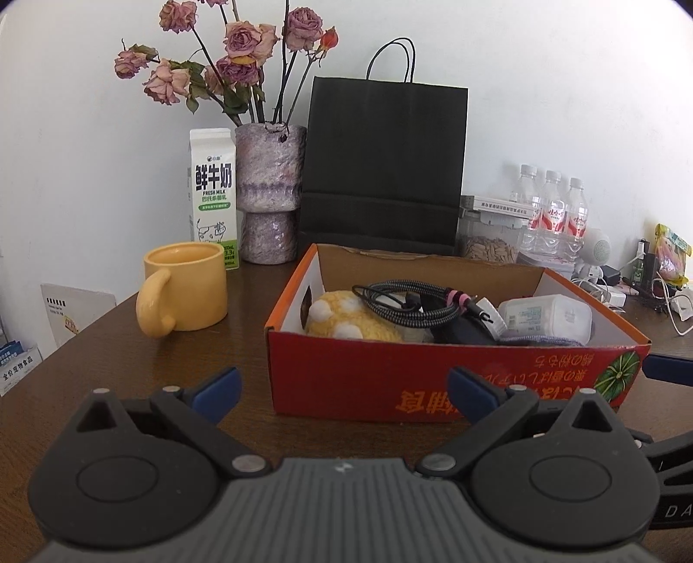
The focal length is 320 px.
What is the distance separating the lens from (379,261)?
401 mm

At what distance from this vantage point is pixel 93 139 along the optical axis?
0.576 meters

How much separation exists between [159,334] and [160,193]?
494 millimetres

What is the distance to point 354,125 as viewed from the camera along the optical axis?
461 mm

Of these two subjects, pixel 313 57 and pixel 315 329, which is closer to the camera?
pixel 315 329

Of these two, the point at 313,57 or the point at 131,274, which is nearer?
the point at 313,57

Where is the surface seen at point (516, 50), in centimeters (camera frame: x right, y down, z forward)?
(35.5, -49.3, 45.8)

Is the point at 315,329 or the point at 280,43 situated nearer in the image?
the point at 315,329

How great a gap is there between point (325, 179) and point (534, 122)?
0.448 metres

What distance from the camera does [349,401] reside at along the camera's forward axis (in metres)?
0.207

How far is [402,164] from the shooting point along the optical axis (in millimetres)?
471

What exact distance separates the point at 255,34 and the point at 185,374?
427mm

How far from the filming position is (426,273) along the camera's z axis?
15.90 inches

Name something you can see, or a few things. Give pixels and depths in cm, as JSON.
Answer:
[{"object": "black paper bag", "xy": [385, 164], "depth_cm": 47.5}, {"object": "milk carton", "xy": [212, 195], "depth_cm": 45.3}, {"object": "yellow fluffy toy", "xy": [346, 320], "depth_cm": 25.3}, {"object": "red box", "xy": [433, 372], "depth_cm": 19.4}, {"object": "brown table", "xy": [129, 346], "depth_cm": 27.3}]

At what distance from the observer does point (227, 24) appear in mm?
314

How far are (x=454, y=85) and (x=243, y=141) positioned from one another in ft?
1.330

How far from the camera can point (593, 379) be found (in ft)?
0.646

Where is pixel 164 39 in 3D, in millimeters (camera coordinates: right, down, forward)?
(-411, -571, 485)
